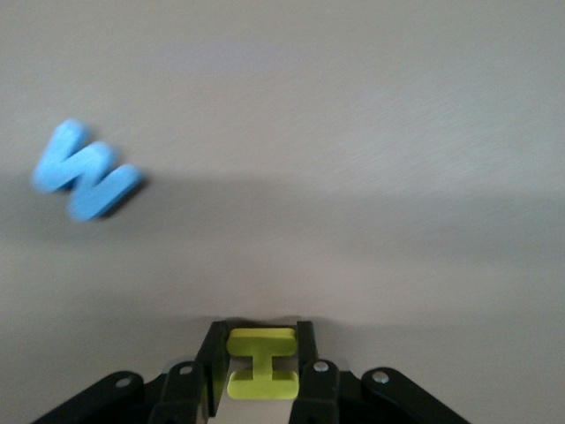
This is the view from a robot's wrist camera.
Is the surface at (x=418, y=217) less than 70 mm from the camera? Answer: no
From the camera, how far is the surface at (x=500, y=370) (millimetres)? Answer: 166 mm
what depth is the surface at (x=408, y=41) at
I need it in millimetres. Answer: 150 mm
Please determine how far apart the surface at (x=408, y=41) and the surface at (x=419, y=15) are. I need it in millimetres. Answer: 12 mm
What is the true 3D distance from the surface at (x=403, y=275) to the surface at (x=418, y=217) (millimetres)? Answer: 28 mm
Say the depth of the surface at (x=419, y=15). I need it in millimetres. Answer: 149 mm
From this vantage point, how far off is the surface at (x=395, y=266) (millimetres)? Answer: 160 mm
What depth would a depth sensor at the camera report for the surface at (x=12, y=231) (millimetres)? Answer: 156 mm
